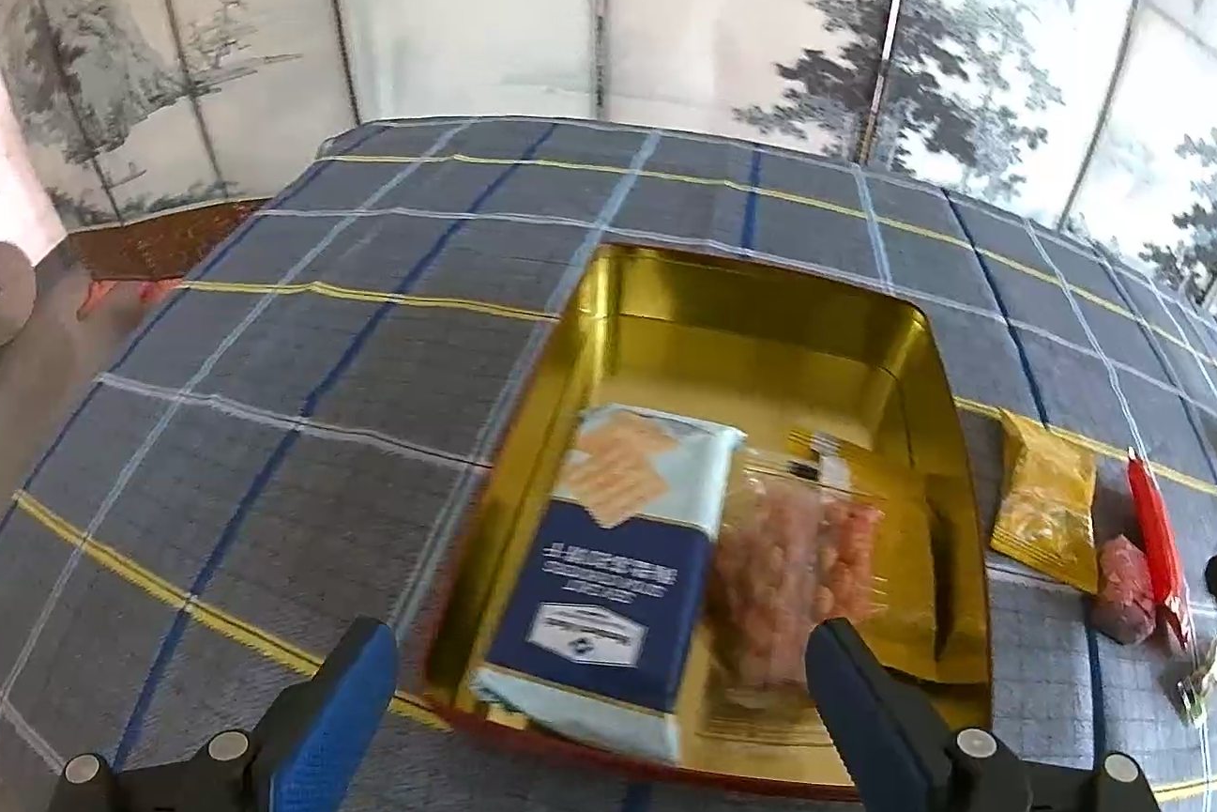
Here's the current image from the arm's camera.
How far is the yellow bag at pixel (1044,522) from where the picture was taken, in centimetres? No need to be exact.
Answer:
22 centimetres
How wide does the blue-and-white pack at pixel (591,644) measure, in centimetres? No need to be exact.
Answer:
5 centimetres
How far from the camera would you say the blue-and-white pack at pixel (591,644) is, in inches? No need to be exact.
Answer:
6 inches
